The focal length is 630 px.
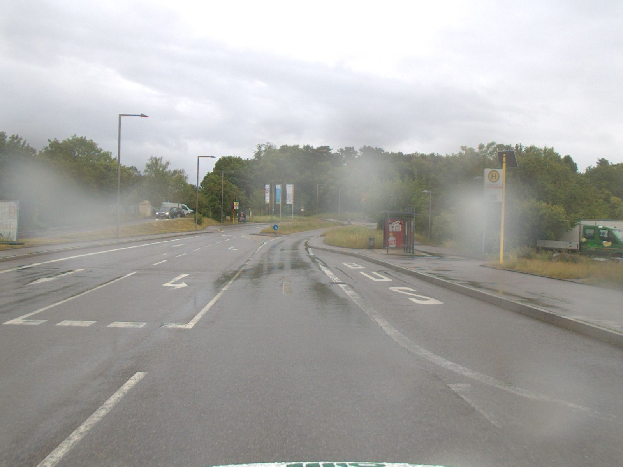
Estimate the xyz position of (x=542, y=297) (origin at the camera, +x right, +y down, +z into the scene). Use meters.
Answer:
(4.25, 1.13, 11.65)

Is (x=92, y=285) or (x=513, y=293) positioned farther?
(x=92, y=285)

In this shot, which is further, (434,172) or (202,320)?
(434,172)

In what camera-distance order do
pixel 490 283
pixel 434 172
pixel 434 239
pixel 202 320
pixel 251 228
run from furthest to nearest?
pixel 251 228
pixel 434 172
pixel 434 239
pixel 490 283
pixel 202 320

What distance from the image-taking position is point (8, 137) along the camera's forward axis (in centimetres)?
4596

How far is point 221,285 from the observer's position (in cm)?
1483

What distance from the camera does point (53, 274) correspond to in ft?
50.7

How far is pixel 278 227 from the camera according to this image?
3057 inches

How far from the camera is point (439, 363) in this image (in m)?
6.90

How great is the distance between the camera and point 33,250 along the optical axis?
2412 centimetres

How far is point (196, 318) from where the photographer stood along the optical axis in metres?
9.64

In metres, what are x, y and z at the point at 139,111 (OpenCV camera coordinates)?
(-11.92, -8.05, 43.27)

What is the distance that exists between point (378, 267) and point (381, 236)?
2081 cm

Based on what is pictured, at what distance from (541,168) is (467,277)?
160ft

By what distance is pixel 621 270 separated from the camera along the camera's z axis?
1588 cm

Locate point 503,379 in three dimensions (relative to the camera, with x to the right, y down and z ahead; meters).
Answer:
(1.89, 1.37, 6.21)

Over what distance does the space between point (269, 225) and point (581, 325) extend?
69.2 meters

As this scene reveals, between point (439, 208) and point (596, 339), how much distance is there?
170 feet

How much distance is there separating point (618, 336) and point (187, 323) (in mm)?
6035

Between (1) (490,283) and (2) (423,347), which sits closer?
(2) (423,347)

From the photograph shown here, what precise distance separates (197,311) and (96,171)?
5724 cm

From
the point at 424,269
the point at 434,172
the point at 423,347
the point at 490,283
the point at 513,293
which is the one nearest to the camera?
the point at 423,347

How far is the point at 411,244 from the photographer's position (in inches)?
1458
